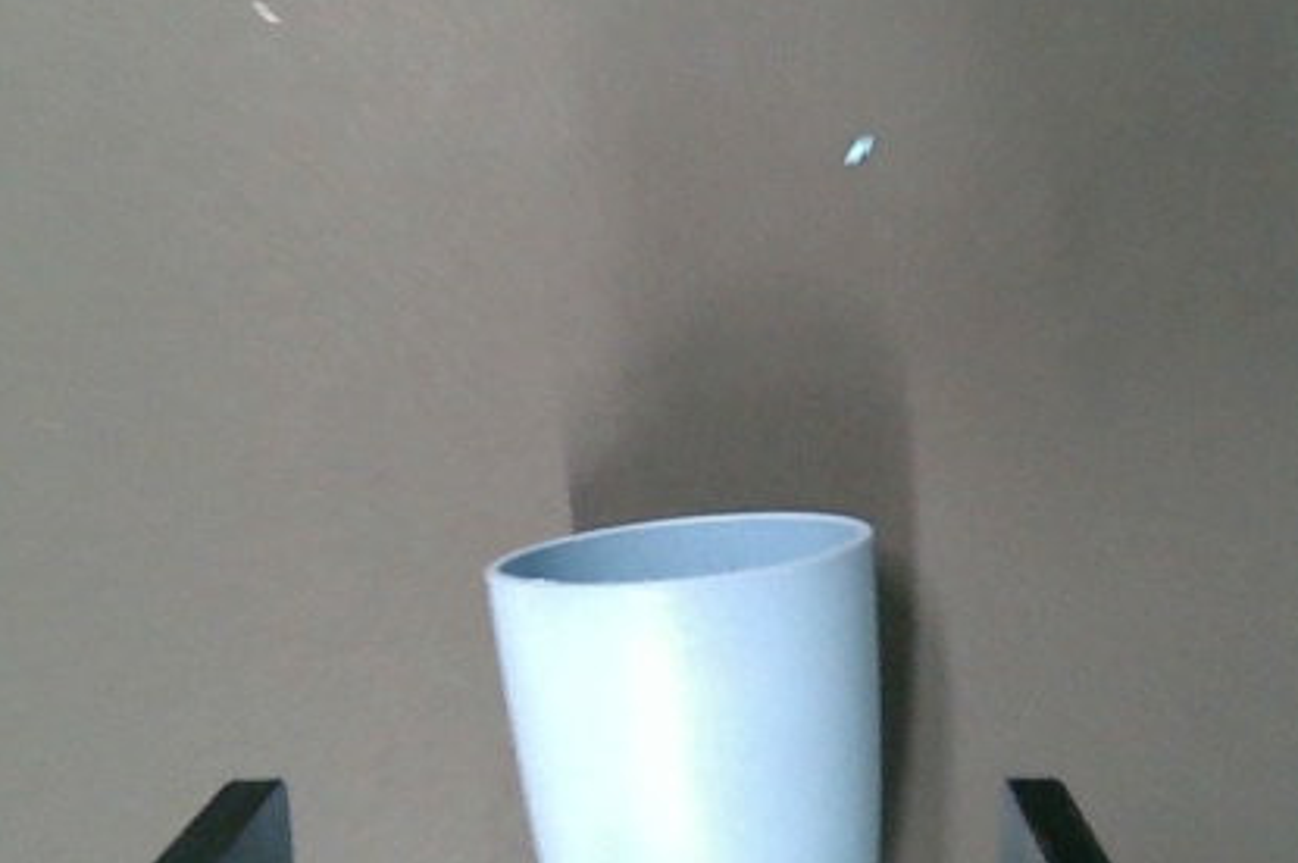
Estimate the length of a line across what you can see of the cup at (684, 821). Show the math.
True size ≈ 7.0 cm
Endpoints: (534, 836), (876, 802)
Size in pixels = sqrt((876 - 534)^2 + (836 - 802)^2) = 344 px
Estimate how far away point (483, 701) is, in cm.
28.6
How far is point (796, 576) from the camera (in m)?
0.223
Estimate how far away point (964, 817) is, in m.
0.279
